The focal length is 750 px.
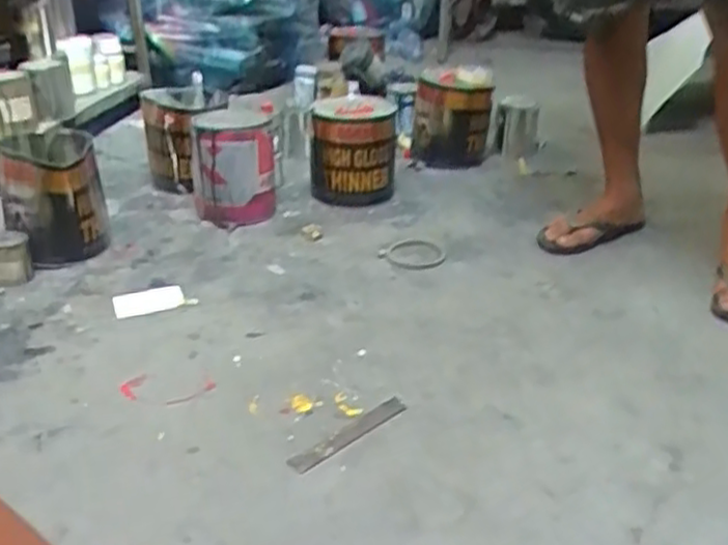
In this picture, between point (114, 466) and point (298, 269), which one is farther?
point (298, 269)

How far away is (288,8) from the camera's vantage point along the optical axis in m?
2.058

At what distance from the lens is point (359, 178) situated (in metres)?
1.536

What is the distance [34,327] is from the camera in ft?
3.792

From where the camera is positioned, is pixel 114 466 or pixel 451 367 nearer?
pixel 114 466

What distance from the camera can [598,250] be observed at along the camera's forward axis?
1.362 meters

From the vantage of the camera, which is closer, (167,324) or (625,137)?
(167,324)

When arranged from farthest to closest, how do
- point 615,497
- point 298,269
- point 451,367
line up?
point 298,269, point 451,367, point 615,497

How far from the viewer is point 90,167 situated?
1322 mm

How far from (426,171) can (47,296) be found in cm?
85.5

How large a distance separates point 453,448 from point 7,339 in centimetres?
68.4

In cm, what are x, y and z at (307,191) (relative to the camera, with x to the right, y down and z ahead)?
(-12.2, -17.6, 163.3)

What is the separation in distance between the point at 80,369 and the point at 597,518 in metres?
0.690

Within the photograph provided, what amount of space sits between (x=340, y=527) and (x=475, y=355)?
1.076 feet

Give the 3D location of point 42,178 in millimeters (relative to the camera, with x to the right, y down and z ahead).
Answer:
(-575, -168, 1346)

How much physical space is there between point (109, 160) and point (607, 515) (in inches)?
62.12

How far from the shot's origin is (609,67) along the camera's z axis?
50.89 inches

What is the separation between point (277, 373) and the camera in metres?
1.024

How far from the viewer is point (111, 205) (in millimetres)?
1656

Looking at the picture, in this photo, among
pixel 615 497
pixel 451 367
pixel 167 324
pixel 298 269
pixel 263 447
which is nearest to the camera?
pixel 615 497

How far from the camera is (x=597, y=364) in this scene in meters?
1.021

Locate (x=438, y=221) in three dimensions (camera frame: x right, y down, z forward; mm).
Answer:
(141, -98, 1434)

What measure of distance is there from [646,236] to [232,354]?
32.23 inches
